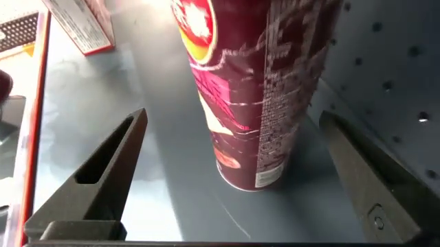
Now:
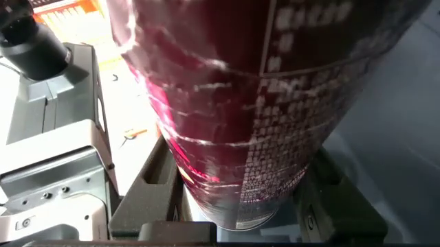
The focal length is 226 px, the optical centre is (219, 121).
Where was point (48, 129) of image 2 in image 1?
out of view
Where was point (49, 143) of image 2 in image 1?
out of view
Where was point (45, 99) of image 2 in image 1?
out of view
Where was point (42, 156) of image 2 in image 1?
out of view
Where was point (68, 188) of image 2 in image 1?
out of view
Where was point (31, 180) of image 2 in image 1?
out of view
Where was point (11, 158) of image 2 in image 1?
out of view
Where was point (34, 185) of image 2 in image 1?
out of view
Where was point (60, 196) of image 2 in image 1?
out of view
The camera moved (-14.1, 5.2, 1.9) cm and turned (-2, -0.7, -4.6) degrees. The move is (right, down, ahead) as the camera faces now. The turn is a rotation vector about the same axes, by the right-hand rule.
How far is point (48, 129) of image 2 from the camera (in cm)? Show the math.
Match in image 1: out of view, so can't triangulate
Depth: about 34.7 cm
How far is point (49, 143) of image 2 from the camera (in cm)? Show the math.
Match in image 1: out of view, so can't triangulate
Depth: about 32.4 cm
